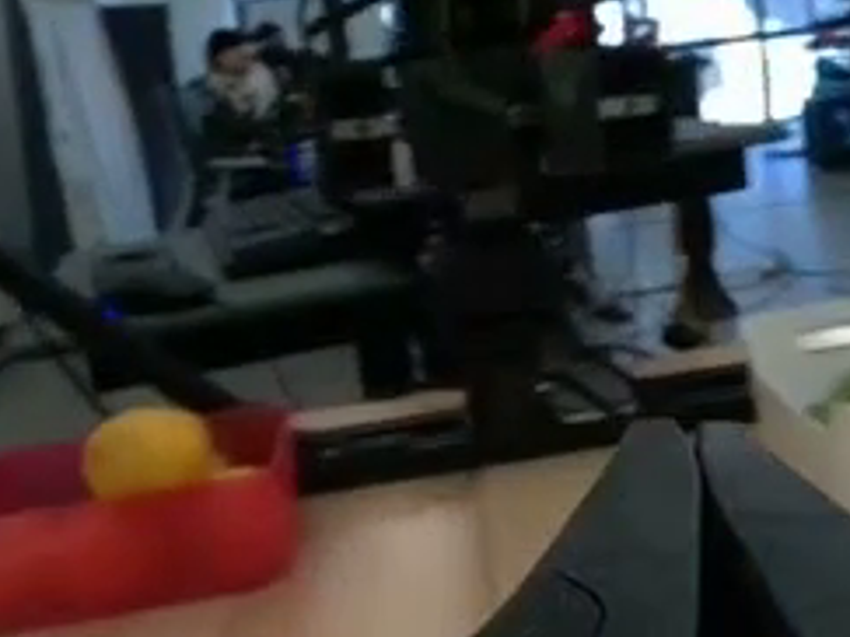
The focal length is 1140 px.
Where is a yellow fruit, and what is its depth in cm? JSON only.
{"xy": [145, 456], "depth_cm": 59.3}
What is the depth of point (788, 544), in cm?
7.9
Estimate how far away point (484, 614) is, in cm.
55.2
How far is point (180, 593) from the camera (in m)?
0.602
